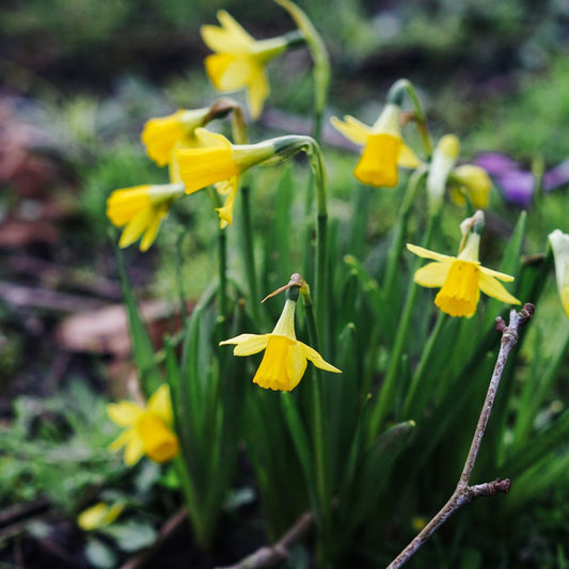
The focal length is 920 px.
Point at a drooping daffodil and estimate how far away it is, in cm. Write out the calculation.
Pixel: (227, 163)
Opposite edges: (180, 177), (304, 139)
Size in pixels = √((304 − 180)² + (177 − 139)²) = 130 px
Actual size ≈ 5.3 cm
Depth = focal length × actual size ÷ size in pixels = 920 × 5.3 ÷ 130 = 37.5 cm
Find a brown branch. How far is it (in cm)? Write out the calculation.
Pixel: (475, 446)
Opposite edges: (396, 568), (528, 305)
Size in pixels = √((528 − 396)² + (568 − 305)²) = 294 px
Actual size ≈ 11.6 cm
Depth = focal length × actual size ÷ size in pixels = 920 × 11.6 ÷ 294 = 36.3 cm
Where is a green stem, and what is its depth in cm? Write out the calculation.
Pixel: (397, 350)
Opposite edges: (369, 442), (433, 216)
Size in pixels = √((433 − 369)² + (442 − 216)²) = 235 px
Actual size ≈ 11.6 cm
Depth = focal length × actual size ÷ size in pixels = 920 × 11.6 ÷ 235 = 45.4 cm
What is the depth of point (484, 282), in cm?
38.2
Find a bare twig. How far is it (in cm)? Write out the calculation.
Pixel: (277, 548)
Opposite edges: (217, 568), (313, 521)
Size in pixels = √((313 − 217)² + (568 − 521)²) = 107 px
Actual size ≈ 5.5 cm
Depth = focal length × actual size ÷ size in pixels = 920 × 5.5 ÷ 107 = 47.3 cm
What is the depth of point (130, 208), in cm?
43.0
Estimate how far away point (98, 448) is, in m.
0.56
